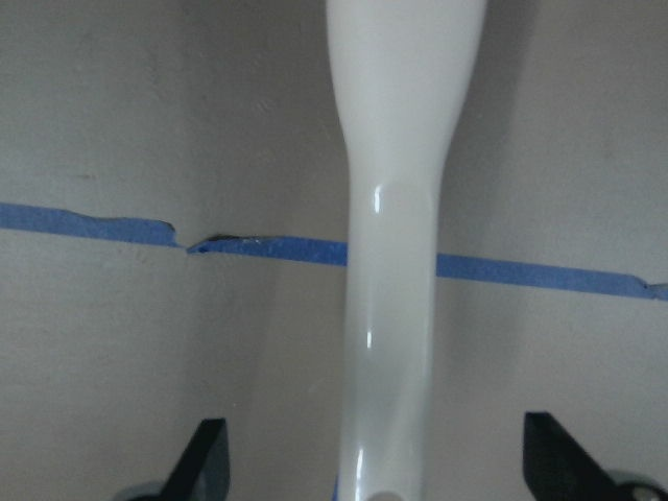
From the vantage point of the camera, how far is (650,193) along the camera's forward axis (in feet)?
0.611

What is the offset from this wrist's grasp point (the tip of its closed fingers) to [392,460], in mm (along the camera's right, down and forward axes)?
(3, -4, -37)

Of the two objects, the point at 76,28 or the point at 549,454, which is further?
the point at 76,28

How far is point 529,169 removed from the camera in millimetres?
180

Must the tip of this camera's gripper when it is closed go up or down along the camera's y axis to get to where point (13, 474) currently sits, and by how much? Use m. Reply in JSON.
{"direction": "down", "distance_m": 0.044}

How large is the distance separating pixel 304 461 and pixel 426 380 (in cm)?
12.4

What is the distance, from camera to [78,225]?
0.179 m

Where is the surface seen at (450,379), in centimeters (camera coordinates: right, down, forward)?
(5.0, 5.6, 21.3)

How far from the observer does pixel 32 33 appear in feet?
0.508

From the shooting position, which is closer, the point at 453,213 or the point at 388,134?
the point at 388,134

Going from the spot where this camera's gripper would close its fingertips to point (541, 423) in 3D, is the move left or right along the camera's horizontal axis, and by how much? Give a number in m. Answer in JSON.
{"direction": "right", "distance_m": 0.046}

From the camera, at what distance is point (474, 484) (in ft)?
0.779

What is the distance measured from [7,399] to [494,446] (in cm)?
21.8

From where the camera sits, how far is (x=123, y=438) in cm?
21.6

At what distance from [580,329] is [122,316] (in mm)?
191

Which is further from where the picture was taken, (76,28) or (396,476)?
(76,28)

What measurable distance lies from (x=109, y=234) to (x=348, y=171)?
9.2 cm

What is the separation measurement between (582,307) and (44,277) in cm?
21.7

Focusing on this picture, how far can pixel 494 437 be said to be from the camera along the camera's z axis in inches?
8.92

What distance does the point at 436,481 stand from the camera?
0.772 feet

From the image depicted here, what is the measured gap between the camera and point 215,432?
0.439ft

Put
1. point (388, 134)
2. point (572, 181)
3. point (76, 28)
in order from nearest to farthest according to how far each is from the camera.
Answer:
point (388, 134), point (76, 28), point (572, 181)

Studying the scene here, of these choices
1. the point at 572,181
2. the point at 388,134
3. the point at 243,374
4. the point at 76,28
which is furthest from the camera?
the point at 243,374

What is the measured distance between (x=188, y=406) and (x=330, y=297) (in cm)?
8.1

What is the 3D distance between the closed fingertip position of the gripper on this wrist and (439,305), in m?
0.061

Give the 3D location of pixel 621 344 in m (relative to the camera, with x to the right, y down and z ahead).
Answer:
(0.125, 0.041, 0.211)

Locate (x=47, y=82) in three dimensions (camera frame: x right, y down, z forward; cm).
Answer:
(-9.6, -5.6, 16.0)
